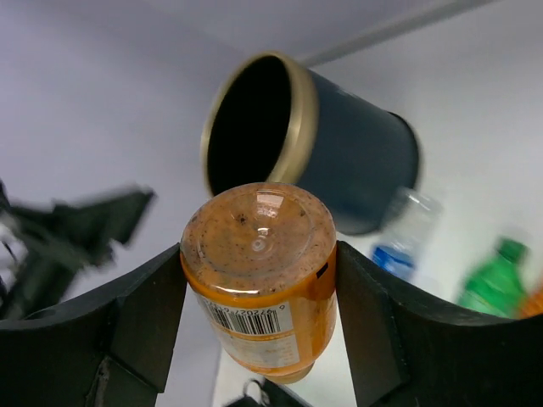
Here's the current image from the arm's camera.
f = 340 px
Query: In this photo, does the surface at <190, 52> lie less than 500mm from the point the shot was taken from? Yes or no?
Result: No
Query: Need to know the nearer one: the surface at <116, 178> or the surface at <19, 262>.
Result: The surface at <19, 262>
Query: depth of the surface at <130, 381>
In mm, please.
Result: Roughly 87mm
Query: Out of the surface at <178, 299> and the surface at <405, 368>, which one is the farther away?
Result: The surface at <178, 299>
